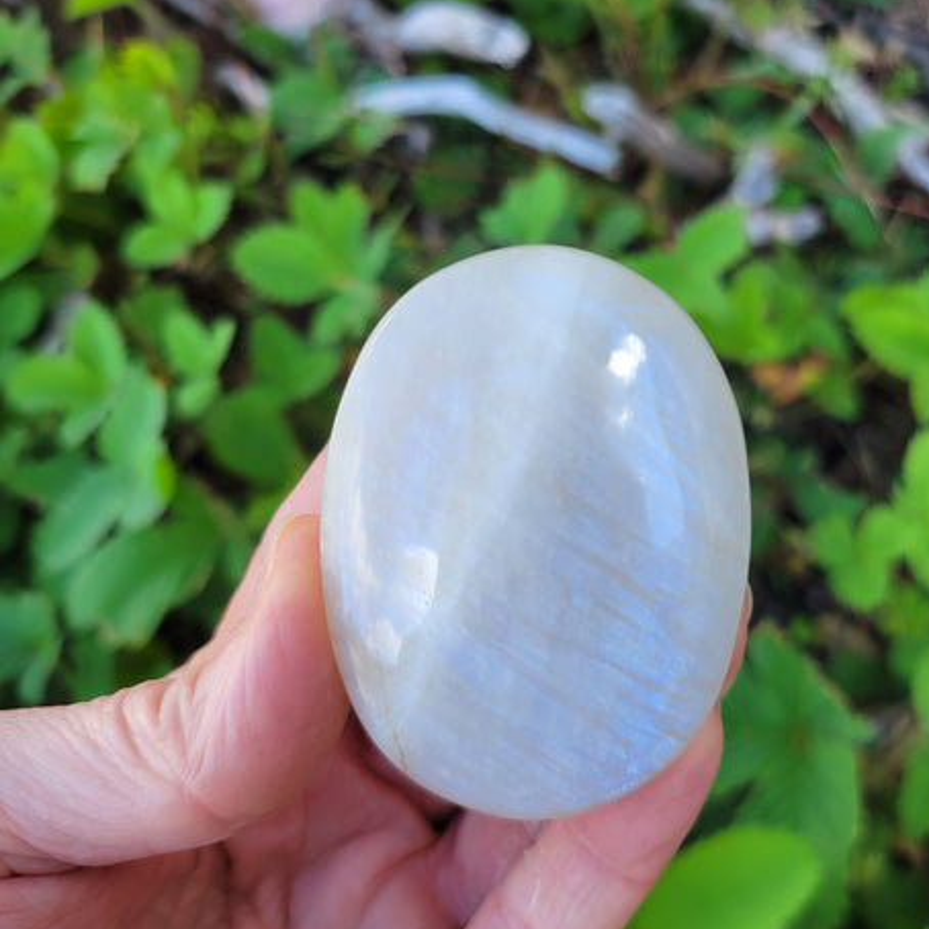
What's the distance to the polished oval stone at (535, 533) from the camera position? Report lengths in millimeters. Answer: about 197 mm
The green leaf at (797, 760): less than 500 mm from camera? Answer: yes
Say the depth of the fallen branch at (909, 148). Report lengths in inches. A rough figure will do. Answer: about 13 in
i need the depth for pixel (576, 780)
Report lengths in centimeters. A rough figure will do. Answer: about 21 cm
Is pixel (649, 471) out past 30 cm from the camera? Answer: no
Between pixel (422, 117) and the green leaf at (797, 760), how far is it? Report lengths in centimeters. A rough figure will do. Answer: about 19 cm
